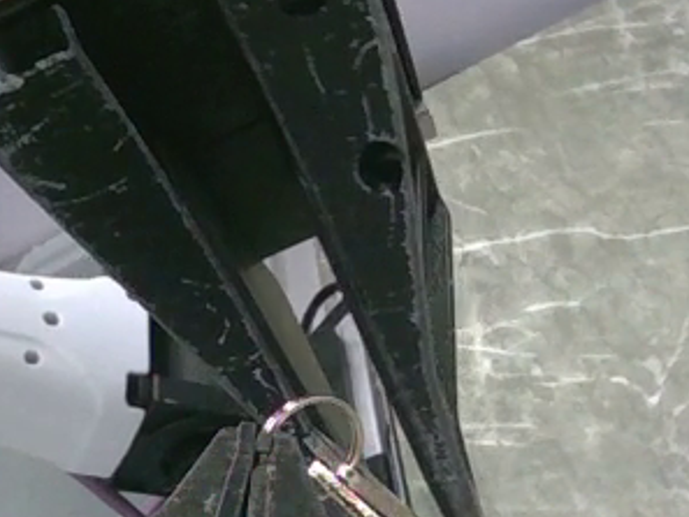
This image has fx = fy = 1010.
How much more remote from the camera is the spot at pixel column 103, row 323 than the spot at pixel column 305, row 45? Report lengths in millimeters. Tell me briefly. Answer: Around 224 mm, I think.
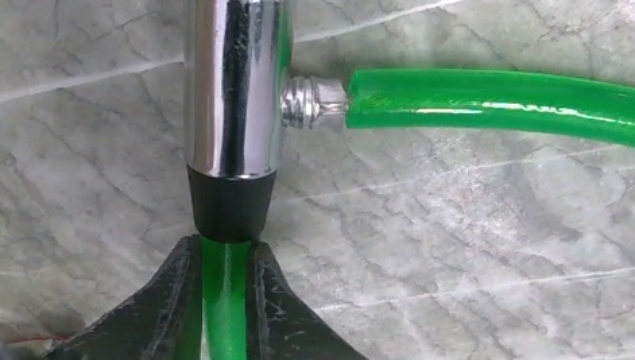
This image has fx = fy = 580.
How much more remote from the camera is the spot at pixel column 453, row 194 than the spot at pixel column 202, row 127? Report lengths in millimeters. Tell me briefly. Answer: Around 33 mm, I think.
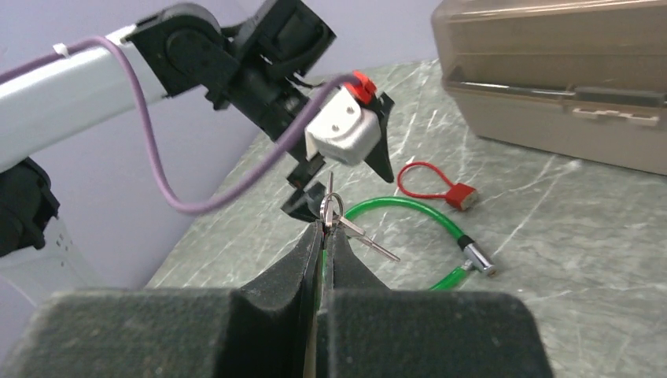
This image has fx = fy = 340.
How much more remote from the camera is the spot at pixel column 436, row 72 than the spot at pixel column 603, row 101? Report lengths in millimeters. Tell me briefly. Answer: Around 360 mm, I think.
